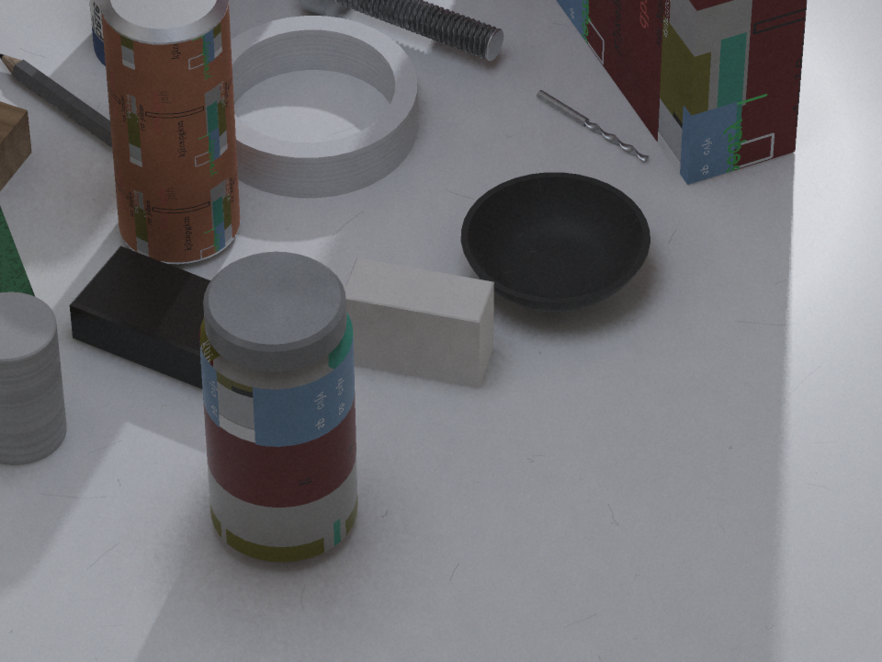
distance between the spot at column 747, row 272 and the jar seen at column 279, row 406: 1 foot
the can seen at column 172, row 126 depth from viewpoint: 6 feet
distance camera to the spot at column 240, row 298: 5 feet
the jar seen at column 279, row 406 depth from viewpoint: 5 feet
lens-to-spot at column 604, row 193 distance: 6 feet
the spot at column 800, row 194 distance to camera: 6 feet
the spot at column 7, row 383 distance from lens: 5 feet
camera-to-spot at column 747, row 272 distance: 6 feet
